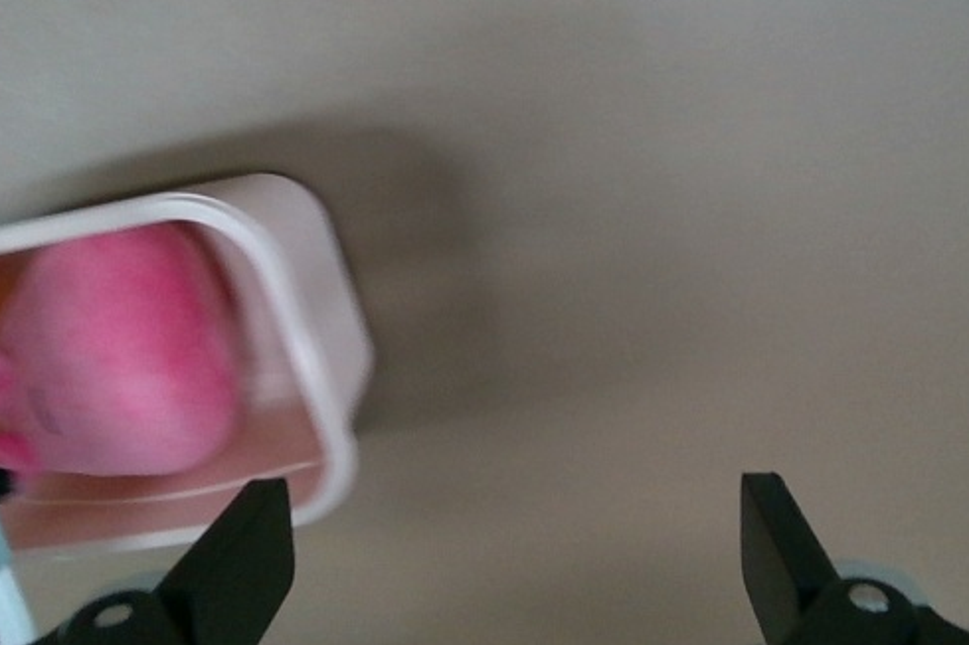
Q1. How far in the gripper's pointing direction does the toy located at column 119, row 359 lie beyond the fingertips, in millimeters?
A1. Close to 319 mm.

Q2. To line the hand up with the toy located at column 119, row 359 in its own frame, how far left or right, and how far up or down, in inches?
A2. The gripper should go 10.8 in left and 2.8 in down.

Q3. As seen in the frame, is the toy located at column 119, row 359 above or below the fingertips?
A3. In the frame, the toy located at column 119, row 359 is above the fingertips.

